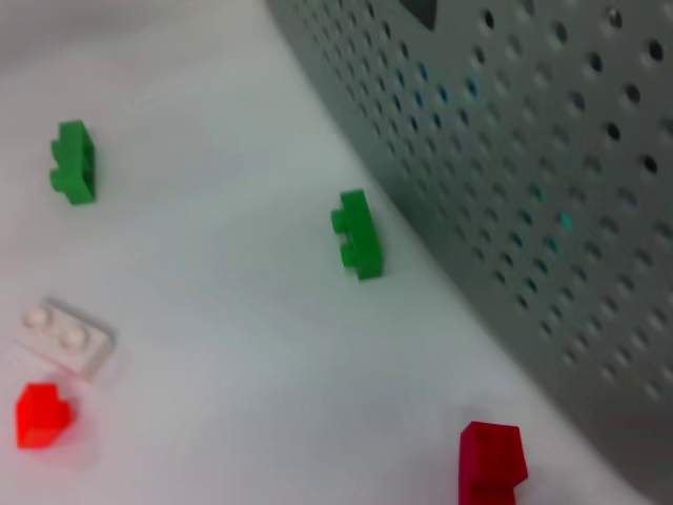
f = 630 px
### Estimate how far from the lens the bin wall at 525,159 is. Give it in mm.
about 155 mm

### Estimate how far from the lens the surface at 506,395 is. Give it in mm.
about 216 mm

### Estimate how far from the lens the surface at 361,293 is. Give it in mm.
about 236 mm

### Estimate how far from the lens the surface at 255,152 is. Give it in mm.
about 271 mm

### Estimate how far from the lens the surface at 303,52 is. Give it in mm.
about 264 mm

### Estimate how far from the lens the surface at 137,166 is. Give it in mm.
about 266 mm

